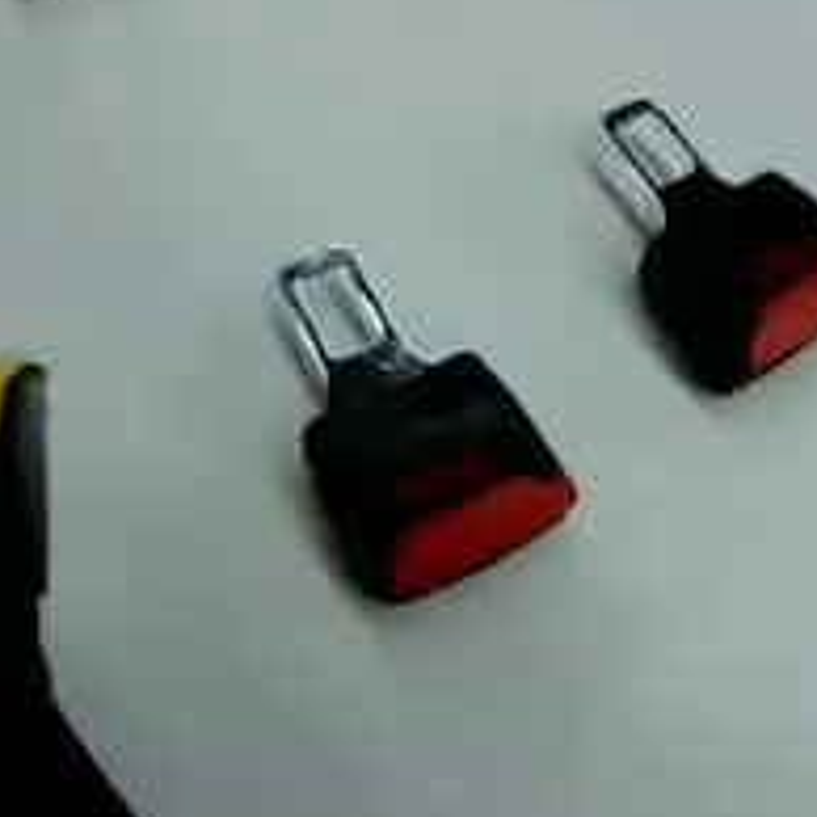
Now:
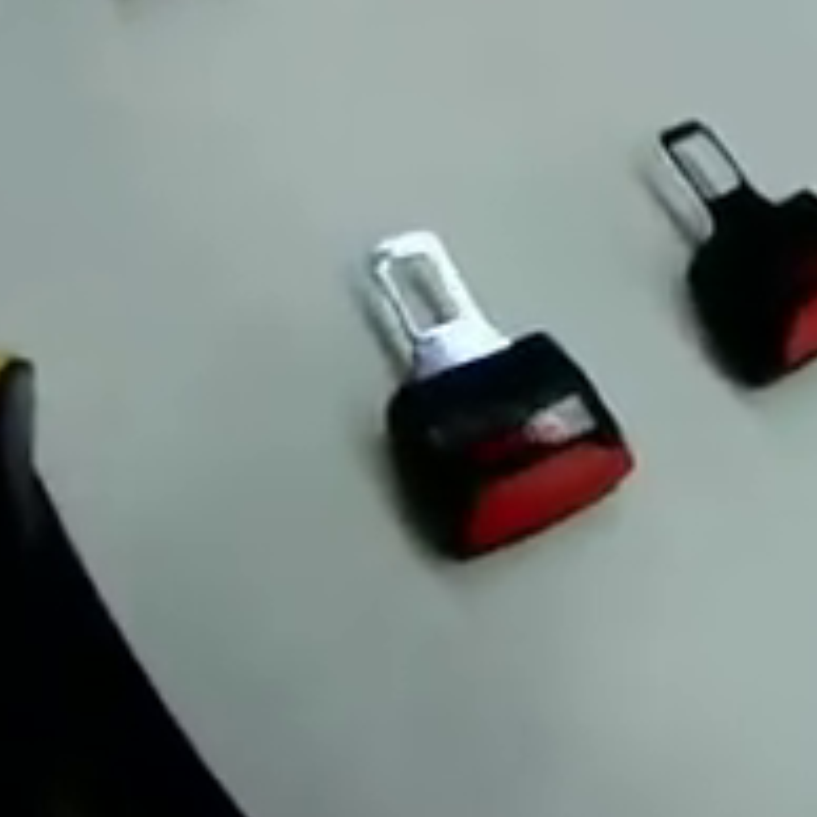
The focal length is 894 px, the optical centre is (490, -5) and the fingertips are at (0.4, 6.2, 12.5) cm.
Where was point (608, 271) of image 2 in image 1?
[552, 272]
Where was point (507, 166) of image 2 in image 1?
[437, 160]
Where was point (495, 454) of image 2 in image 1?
[422, 490]
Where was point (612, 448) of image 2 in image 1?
[552, 480]
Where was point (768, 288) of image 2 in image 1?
[729, 285]
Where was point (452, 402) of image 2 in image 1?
[373, 435]
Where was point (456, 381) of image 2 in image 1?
[376, 411]
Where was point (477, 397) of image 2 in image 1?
[400, 429]
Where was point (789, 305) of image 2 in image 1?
[754, 303]
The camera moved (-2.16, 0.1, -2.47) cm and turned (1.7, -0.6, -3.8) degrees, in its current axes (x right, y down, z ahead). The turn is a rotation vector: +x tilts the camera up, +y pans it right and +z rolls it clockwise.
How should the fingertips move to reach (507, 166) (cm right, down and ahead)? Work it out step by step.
In image 1: (437, 160)
Lens distortion: small
With the camera's turn undone = (437, 160) rotated by (-1.7, 0.6, 3.8) degrees = (434, 184)
Parallax in x = 434 - 507 = -73 px
Pixels from centre = 434 - 490 = -56 px
Depth = (focal length * move right - pixels from centre * move ahead) / parallax = (894 * (-2.16) - (-56) * (-2.47)) / (-73) = (-1931.04 - 138.32) / (-73) = -2069.36 / (-73) = 28.3 cm
Right of the camera = (x - centre x) * depth / focal length = (507 - 490) * 28.3 / 894 = 0.5 cm
Down from the camera = (y - centre y) * depth / focal length = (166 - (-5)) * 28.3 / 894 = 5.4 cm
From the fingertips = (right, down, depth) - fingertips = (0.5, 5.4, 28.3) - (0.4, 6.2, 12.5) = (0.1, -0.8, 15.8) cm
Between the fingers? no
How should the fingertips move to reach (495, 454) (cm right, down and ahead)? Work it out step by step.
In image 1: (422, 490)
Lens distortion: too large to triangulate
Estimated depth: about 18.7 cm
Right of the camera: about 0.1 cm
Down from the camera: about 10.6 cm
From the fingertips = (right, down, depth) - fingertips = (0.1, 10.6, 18.7) - (0.4, 6.2, 12.5) = (-0.3, 4.4, 6.2) cm
Between the fingers? no
